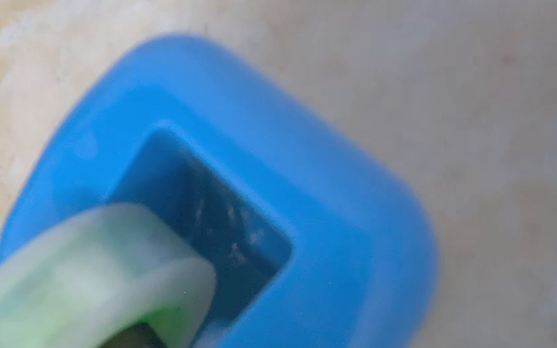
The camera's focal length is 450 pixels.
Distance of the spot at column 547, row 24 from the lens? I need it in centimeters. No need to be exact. Around 10 centimeters.
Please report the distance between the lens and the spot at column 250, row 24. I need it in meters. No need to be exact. The camera is 0.10 meters from the spot at column 250, row 24.
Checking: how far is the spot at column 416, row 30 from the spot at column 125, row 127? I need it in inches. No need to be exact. Around 2 inches.
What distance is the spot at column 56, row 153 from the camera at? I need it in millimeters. Roughly 80 millimeters from the viewpoint.
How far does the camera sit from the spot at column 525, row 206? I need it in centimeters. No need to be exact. 9 centimeters or so.
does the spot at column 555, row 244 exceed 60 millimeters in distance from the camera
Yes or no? Yes
